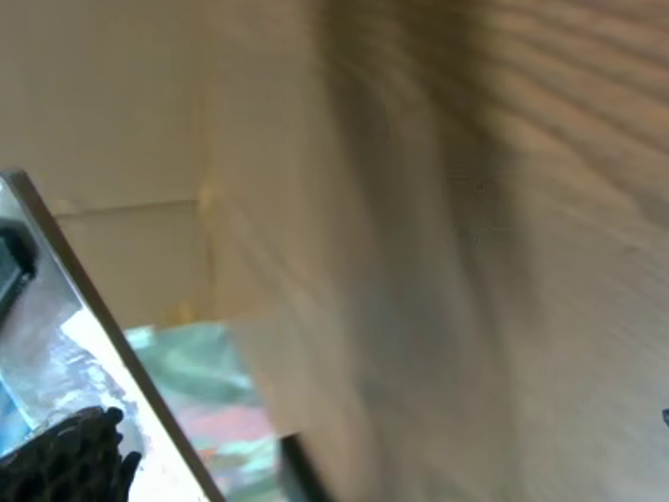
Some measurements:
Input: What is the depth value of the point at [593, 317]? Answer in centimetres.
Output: 20.5 centimetres
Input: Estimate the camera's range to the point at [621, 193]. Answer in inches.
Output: 7.3 inches
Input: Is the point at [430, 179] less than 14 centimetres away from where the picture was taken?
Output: No
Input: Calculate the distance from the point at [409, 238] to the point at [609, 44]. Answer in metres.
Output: 0.165 metres
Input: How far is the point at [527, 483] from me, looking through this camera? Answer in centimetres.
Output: 25.8 centimetres
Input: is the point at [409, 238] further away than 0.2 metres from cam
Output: Yes
